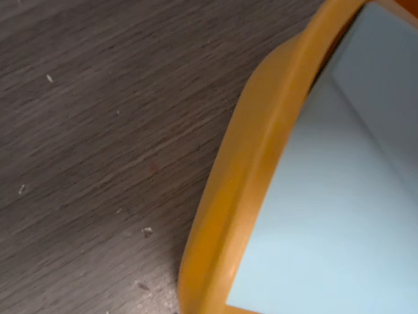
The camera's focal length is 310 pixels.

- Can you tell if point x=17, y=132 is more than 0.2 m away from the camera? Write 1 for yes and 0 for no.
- 0
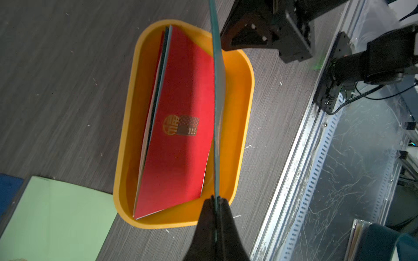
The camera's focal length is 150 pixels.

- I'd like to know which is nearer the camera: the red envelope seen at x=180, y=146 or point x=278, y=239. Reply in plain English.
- Out of the red envelope seen at x=180, y=146 and point x=278, y=239, closest to the camera is the red envelope seen at x=180, y=146.
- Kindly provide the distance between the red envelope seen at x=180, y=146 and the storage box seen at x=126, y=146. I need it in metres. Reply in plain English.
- Measured in 3D, the distance from the red envelope seen at x=180, y=146 to the storage box seen at x=126, y=146 is 0.062 m.
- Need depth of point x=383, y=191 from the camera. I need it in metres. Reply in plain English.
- Looking through the camera, point x=383, y=191 is about 0.525 m away.
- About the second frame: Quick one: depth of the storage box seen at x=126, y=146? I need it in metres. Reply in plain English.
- In camera coordinates, the storage box seen at x=126, y=146 has a depth of 0.164 m.
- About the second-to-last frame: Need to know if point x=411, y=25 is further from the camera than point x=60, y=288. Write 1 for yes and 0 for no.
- 0
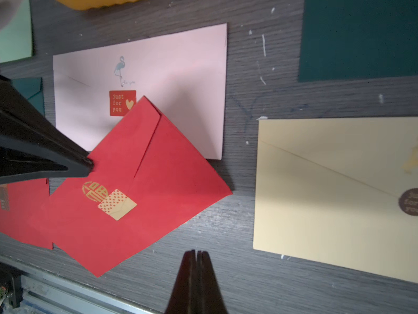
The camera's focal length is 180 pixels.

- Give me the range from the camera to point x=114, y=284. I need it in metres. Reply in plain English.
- Point x=114, y=284 has a depth from the camera of 0.229 m.
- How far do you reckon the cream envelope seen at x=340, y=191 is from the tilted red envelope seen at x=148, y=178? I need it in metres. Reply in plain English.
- distance from the cream envelope seen at x=340, y=191 to the tilted red envelope seen at x=148, y=178 is roughly 0.156 m
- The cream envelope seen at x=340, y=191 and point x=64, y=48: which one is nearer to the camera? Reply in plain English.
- Of the cream envelope seen at x=340, y=191 and point x=64, y=48, the lower depth value goes to the cream envelope seen at x=340, y=191.
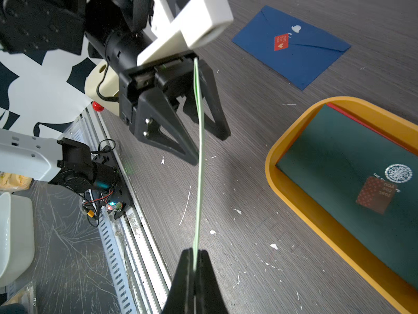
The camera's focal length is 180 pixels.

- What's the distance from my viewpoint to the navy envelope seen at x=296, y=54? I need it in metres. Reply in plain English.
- The navy envelope seen at x=296, y=54 is at a depth of 0.370 m.
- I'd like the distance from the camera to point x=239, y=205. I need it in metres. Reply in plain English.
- The distance from the camera to point x=239, y=205 comes out to 0.330 m.
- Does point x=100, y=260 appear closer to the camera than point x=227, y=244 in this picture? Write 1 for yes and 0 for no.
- 0
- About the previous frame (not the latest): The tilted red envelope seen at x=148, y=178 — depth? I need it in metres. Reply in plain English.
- The camera sees the tilted red envelope seen at x=148, y=178 at a depth of 0.151 m.
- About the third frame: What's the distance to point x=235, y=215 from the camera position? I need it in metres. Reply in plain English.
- The z-distance from the camera to point x=235, y=215 is 0.171 m.
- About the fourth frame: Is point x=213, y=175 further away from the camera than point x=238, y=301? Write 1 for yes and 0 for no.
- 1
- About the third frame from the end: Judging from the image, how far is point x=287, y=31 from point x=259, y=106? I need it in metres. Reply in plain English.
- The 3D distance between point x=287, y=31 and point x=259, y=106 comes to 0.206 m.
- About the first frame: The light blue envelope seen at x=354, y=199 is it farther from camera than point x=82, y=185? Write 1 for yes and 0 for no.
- 0
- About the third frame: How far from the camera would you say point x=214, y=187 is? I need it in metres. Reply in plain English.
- Point x=214, y=187 lies at roughly 0.159 m from the camera.
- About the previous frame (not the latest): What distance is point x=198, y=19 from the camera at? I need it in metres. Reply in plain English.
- Point x=198, y=19 appears at a camera distance of 0.162 m.
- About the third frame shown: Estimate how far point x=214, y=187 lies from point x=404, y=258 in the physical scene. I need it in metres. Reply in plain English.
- As the crow flies, point x=404, y=258 to point x=214, y=187 is 0.148 m.
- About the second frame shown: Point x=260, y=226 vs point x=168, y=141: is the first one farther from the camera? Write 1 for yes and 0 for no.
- 1
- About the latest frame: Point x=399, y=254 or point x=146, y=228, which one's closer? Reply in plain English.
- Measured from the camera, the closer of point x=146, y=228 and point x=399, y=254 is point x=399, y=254.
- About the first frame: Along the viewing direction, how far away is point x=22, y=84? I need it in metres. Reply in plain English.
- The depth of point x=22, y=84 is 0.110 m.
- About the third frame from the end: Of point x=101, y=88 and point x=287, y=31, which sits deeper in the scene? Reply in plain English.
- Of point x=101, y=88 and point x=287, y=31, the more remote from the camera is point x=101, y=88.
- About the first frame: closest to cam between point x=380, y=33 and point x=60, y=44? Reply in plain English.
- Of point x=380, y=33 and point x=60, y=44, the camera is closer to point x=380, y=33.
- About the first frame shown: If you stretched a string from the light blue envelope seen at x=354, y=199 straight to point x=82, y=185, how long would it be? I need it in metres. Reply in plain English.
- The actual distance between the light blue envelope seen at x=354, y=199 and point x=82, y=185 is close to 0.098 m.
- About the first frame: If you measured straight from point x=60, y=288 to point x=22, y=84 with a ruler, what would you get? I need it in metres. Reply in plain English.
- The Euclidean distance from point x=60, y=288 to point x=22, y=84 measures 0.079 m.
